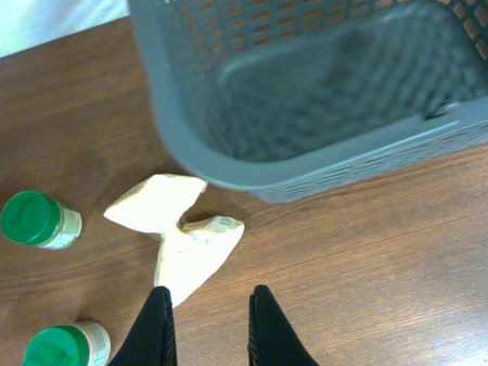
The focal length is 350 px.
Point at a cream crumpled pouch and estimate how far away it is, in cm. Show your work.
Pixel: (175, 229)
Opposite edges: (136, 186), (215, 272)
Apparent size = √((215 - 136)² + (272 - 186)²) = 117 px
Actual size ≈ 14.9 cm
Distance = focal length · actual size / apparent size = 350 · 14.9 / 117 = 44.6 cm
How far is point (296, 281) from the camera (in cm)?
45.6
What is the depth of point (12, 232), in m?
0.43
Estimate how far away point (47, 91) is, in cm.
58.7
